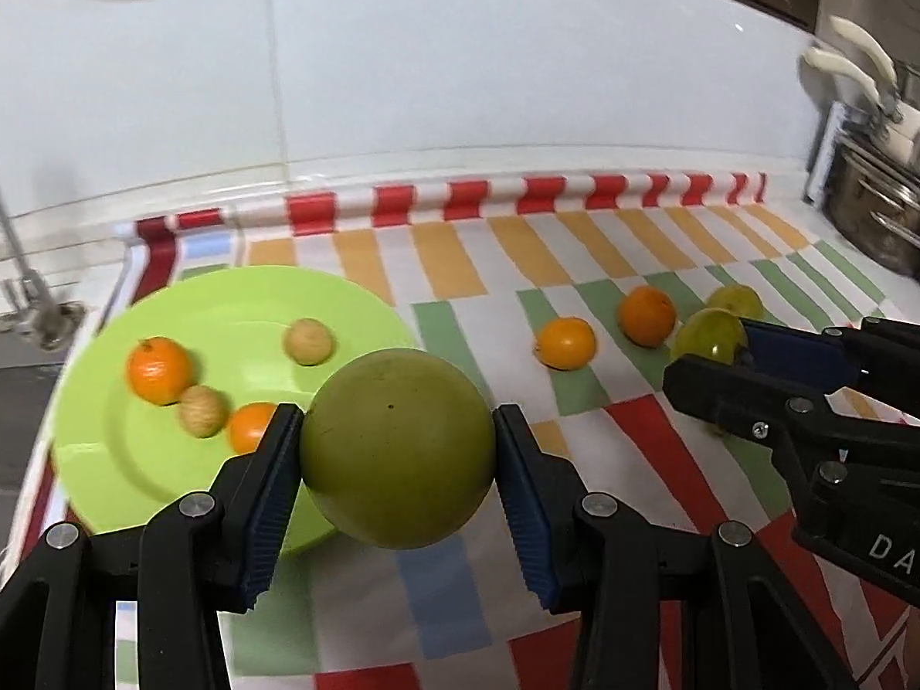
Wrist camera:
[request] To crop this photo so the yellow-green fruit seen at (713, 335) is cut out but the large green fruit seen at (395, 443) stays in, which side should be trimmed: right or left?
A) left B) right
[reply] B) right
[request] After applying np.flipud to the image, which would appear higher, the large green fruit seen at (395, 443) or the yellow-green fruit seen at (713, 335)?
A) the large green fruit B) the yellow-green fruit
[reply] A) the large green fruit
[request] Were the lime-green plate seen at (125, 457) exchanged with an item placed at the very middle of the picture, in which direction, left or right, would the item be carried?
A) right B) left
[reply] B) left
